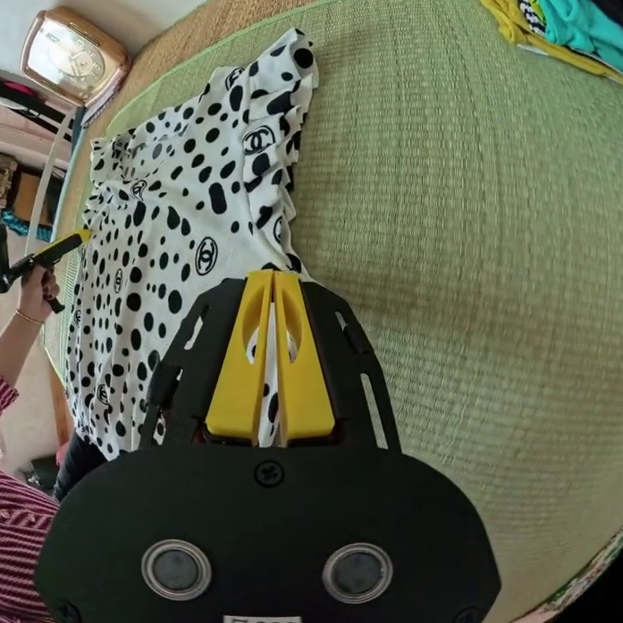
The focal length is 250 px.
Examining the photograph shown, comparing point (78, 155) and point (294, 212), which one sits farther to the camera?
point (78, 155)

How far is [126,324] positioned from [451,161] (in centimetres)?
31.7

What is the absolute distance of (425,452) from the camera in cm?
11.8

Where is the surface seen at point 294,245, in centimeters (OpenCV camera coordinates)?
(-1.0, -4.0, 14.9)

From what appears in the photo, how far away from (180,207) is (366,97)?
0.17 metres

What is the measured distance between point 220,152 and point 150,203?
105 millimetres

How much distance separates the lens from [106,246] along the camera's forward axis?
257 millimetres

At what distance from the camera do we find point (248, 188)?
153mm

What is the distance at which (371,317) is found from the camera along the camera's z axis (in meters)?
0.13

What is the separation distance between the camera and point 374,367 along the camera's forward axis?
82 mm

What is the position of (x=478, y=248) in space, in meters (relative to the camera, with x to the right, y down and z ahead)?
(0.085, -0.028, 0.109)

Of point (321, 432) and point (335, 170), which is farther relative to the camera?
point (335, 170)

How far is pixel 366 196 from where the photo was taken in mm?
130

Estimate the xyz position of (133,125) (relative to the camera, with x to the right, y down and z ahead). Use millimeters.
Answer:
(-258, -279, 241)

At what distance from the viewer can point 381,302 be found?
0.423 feet

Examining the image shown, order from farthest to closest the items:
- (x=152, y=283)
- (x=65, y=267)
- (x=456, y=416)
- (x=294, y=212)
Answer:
(x=65, y=267)
(x=152, y=283)
(x=294, y=212)
(x=456, y=416)

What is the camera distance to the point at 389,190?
0.12m

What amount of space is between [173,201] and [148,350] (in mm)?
147

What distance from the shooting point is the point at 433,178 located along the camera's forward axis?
4.55 inches

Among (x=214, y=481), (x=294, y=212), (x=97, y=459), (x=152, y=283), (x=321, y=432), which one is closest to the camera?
(x=214, y=481)

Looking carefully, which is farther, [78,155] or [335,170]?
[78,155]

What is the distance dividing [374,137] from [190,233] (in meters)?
0.16

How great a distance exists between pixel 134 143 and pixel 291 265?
0.29 metres
